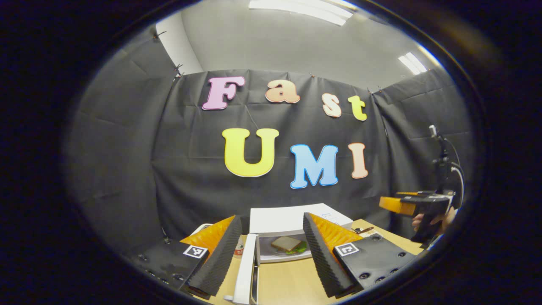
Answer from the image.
**how far apart the spot at pixel x=220, y=176 and the sandwich @ x=290, y=245
A. 1.162 meters
B. 0.290 meters
C. 0.581 meters
D. 2.323 meters**
C. 0.581 meters

**Please report the distance between the lens and the spot at pixel x=336, y=208.
A. 1.186 meters
B. 0.833 meters**
B. 0.833 meters

**Depth order question: does the sandwich @ x=290, y=245 come after the spot at pixel x=236, y=118 going away from the camera?
A. Yes
B. No**
B. No

